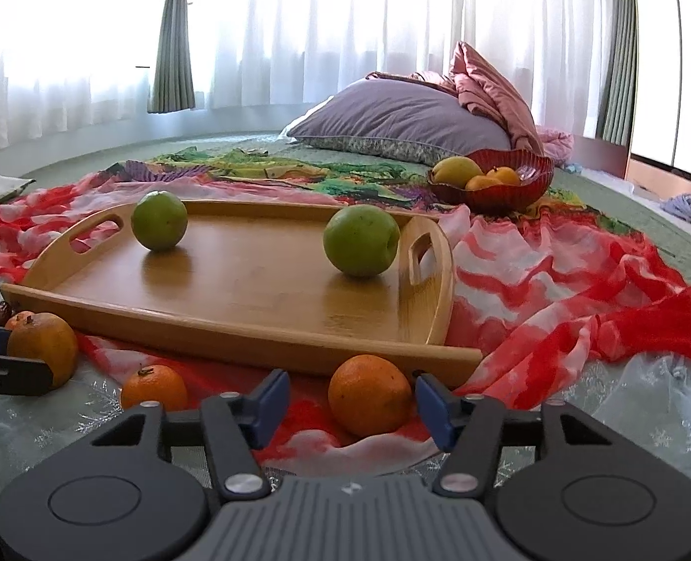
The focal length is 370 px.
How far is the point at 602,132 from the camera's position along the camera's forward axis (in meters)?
1.307

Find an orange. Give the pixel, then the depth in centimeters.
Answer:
(370, 394), 15.3 centimeters

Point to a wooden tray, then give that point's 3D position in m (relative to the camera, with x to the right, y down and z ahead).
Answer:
[238,290], at (-0.079, 0.007, 0.265)

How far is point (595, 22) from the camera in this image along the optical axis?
1101 millimetres

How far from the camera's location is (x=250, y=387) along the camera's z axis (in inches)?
7.29

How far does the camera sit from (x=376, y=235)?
0.264 meters

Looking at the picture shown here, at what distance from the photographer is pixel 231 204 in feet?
1.365

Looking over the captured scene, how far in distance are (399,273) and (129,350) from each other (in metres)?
0.211

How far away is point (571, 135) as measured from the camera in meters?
1.158

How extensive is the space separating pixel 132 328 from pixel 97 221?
0.213 meters

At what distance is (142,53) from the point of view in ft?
4.477

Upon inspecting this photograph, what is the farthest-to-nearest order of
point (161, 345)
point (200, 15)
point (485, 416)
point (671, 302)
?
point (200, 15), point (671, 302), point (161, 345), point (485, 416)

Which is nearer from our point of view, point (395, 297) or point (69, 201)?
point (395, 297)

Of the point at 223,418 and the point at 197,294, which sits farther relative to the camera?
the point at 197,294

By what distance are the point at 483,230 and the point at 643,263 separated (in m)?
0.195

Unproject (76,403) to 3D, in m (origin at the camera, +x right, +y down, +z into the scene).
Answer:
(-0.149, 0.066, 0.155)

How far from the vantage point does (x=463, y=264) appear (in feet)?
1.054

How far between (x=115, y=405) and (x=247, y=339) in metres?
0.084

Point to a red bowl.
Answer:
(530, 182)

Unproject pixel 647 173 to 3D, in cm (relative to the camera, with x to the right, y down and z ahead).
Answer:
(121.7, -44.3, 107.2)
